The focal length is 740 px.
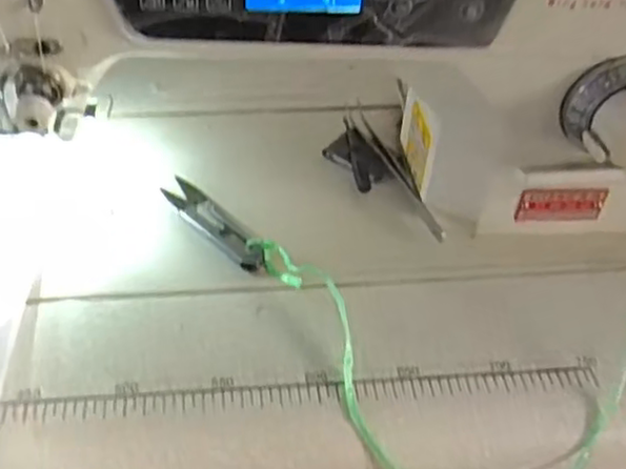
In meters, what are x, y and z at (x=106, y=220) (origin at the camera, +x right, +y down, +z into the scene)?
(-0.133, -0.010, 0.466)

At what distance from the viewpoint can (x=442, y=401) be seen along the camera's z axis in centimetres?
40.0

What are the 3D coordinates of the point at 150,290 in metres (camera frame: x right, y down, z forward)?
(-0.096, 0.032, 0.433)

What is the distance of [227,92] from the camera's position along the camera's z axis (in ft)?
1.863

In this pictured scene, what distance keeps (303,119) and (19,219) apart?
0.213m

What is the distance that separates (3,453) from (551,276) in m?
0.314

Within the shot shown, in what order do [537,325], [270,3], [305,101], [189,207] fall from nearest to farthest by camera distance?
[270,3] → [537,325] → [189,207] → [305,101]

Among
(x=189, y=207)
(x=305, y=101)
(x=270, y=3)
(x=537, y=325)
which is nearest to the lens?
(x=270, y=3)

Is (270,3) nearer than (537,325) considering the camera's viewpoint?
Yes

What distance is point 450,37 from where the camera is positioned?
1.210 ft

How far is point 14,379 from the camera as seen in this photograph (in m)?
0.384

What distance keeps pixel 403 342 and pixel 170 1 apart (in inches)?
8.64

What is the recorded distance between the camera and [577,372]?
0.412m

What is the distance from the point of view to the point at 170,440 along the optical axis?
37.3 centimetres

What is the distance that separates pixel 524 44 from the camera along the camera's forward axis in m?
0.378

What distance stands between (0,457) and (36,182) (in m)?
0.184

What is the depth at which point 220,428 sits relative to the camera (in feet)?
1.233

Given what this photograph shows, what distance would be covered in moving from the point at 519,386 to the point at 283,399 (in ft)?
0.412

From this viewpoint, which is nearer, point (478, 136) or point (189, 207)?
point (478, 136)

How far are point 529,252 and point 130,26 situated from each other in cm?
27.4

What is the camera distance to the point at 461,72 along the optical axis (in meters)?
0.392

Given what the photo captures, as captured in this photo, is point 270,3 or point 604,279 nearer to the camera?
point 270,3

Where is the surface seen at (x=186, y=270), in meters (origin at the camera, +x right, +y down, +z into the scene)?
(-0.077, 0.021, 0.445)
